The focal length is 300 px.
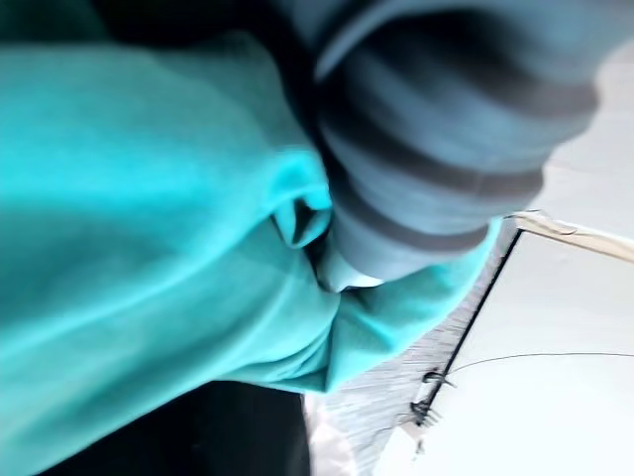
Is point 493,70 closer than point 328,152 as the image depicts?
Yes

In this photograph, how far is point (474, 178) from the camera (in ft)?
0.271

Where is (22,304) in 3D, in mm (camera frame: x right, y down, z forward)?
(-61, 12, 61)

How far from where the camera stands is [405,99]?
2.73 inches

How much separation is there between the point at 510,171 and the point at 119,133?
3.71 inches

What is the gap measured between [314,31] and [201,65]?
2.6 centimetres

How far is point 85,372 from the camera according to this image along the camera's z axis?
7.6cm

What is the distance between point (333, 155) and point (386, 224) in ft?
0.087

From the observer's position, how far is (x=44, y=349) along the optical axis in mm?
67

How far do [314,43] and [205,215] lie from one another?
0.048 m

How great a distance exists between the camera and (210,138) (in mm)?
66

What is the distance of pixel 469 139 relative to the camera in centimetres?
7.3

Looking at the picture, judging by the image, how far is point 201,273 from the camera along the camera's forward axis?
84 mm

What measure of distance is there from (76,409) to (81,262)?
0.045 meters

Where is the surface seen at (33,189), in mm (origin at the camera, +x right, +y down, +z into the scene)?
(-53, -10, 55)

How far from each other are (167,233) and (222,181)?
18 mm

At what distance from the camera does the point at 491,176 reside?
8.3 centimetres

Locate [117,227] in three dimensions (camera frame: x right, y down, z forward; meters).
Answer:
(-0.045, -0.004, 0.066)

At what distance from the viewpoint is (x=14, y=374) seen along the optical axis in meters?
0.068
